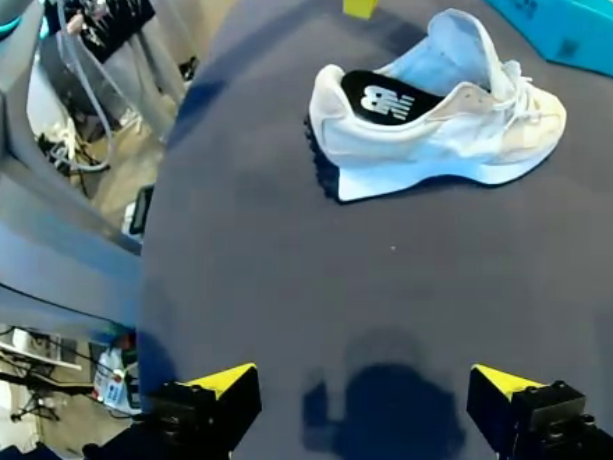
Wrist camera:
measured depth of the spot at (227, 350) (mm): 260
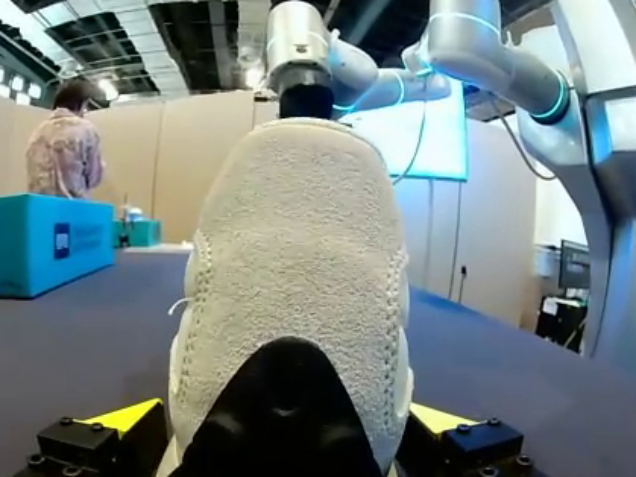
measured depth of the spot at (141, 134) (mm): 2175
